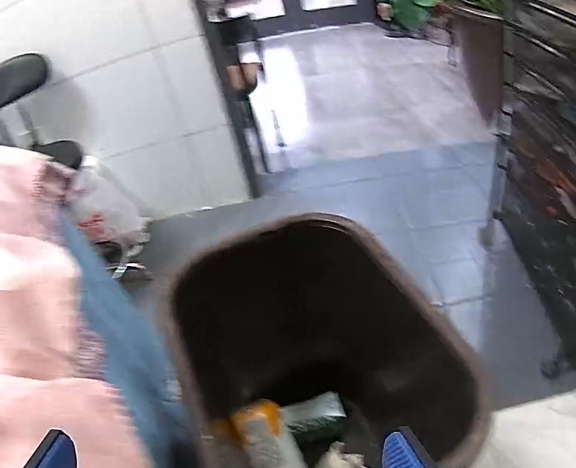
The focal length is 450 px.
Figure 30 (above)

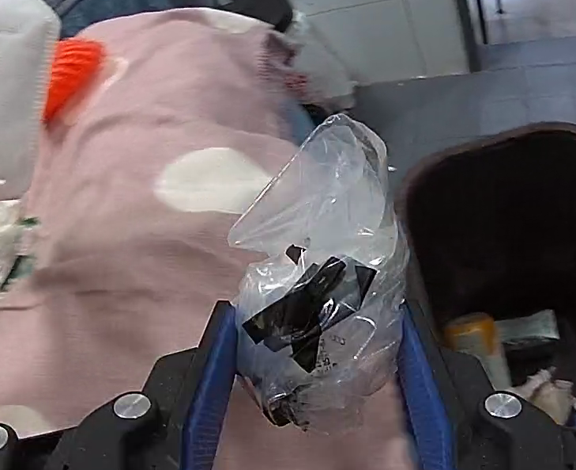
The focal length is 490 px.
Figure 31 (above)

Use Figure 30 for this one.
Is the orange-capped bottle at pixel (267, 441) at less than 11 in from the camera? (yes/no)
No.
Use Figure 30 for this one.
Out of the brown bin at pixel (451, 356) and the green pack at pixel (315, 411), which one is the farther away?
The green pack.
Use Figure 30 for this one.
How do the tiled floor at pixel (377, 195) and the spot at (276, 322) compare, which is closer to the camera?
The spot at (276, 322).
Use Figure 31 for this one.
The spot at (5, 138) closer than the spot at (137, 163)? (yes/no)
Yes.
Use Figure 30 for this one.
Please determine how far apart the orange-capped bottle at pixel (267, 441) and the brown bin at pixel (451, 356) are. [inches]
10.4 in.
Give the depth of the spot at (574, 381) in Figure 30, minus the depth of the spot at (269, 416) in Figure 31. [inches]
26.5 in.
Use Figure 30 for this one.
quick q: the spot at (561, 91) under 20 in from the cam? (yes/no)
No.
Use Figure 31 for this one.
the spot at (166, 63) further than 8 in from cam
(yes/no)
Yes.
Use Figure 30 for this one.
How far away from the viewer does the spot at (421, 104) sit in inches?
91.1 in.
